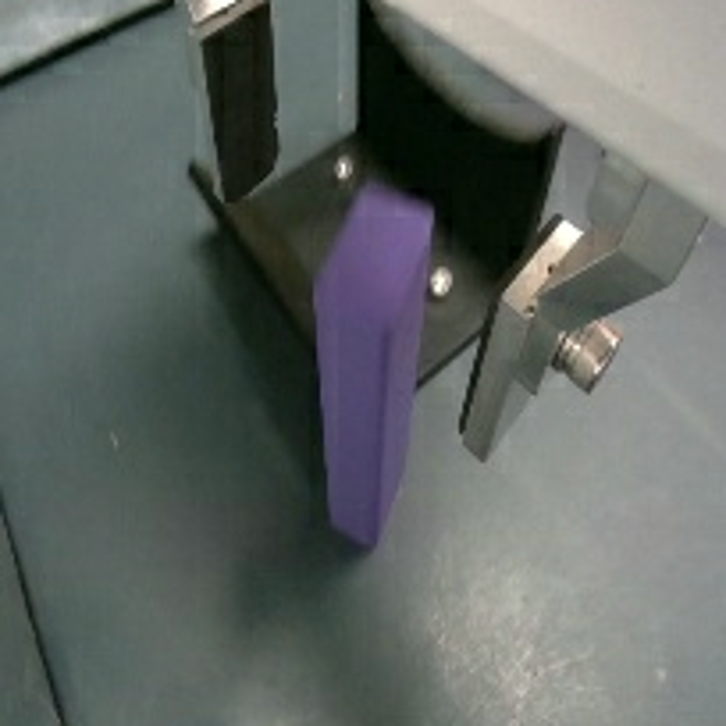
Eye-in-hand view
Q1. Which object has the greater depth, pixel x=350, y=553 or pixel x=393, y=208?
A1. Pixel x=350, y=553 lies farther out.

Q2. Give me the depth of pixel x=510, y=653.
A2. 0.194 m or so.

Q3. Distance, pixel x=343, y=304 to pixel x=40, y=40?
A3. My estimate is 0.330 m.

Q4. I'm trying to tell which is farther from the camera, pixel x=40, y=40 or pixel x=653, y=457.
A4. pixel x=40, y=40

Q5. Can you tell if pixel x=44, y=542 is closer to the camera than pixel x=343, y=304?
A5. No

